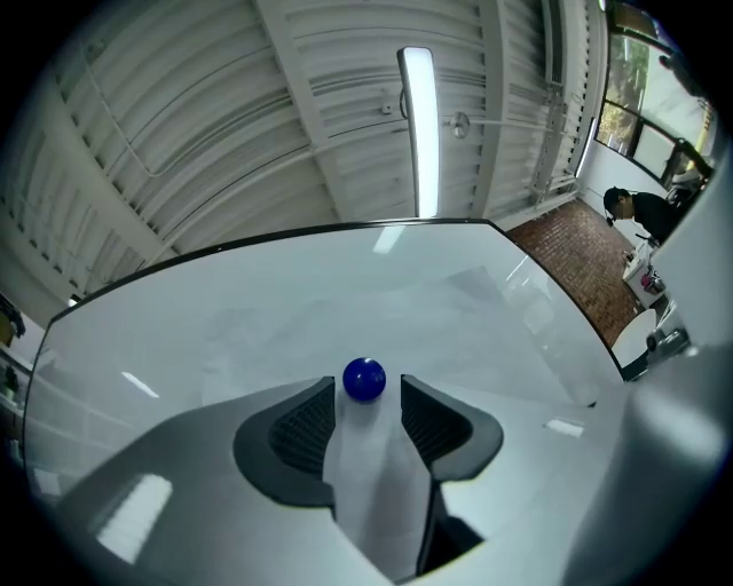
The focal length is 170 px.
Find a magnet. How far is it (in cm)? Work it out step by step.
Position in the image: (364, 379)
Edge pixels: (363, 357), (363, 403)
Apparent size = 403 − 357 = 46 px
True size ≈ 3.0 cm
Depth = focal length × true size ÷ apparent size = 170 × 3.0 ÷ 46 = 11.1 cm
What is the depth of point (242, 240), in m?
0.203
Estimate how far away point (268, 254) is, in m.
0.190
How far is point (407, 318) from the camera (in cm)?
15.3
